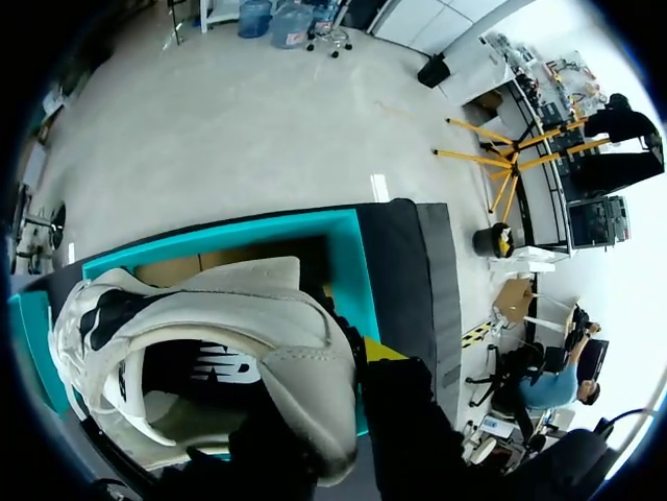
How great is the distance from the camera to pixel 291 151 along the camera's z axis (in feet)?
3.642

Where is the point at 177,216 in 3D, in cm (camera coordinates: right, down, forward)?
(-90.2, -21.5, 89.0)

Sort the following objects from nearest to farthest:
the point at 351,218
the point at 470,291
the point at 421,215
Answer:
the point at 351,218
the point at 421,215
the point at 470,291

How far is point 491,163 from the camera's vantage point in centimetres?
130.3

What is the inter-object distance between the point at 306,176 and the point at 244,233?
101.4 cm

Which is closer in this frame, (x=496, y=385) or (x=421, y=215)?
(x=421, y=215)

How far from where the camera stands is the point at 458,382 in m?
0.481

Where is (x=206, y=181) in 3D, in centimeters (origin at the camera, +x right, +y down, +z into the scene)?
(-75.6, -40.7, 94.8)

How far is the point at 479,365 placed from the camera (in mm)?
1594

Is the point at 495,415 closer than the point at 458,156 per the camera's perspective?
No

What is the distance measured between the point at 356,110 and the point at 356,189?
2.021ft

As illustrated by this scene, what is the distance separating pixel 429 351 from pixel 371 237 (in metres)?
0.290

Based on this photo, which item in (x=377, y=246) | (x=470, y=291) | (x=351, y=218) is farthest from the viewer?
(x=470, y=291)

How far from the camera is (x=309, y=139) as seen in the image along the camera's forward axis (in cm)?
114.6

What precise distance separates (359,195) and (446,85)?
1.737 m

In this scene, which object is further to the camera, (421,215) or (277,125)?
(277,125)

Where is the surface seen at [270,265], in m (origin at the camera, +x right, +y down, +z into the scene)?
(-0.046, 0.005, 0.124)

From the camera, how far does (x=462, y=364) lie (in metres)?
1.506

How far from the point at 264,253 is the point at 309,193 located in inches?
34.77

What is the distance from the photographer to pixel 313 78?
1.166 meters

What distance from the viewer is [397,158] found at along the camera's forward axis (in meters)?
1.343

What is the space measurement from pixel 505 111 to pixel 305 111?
236.2cm

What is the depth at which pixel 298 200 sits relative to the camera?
1118mm
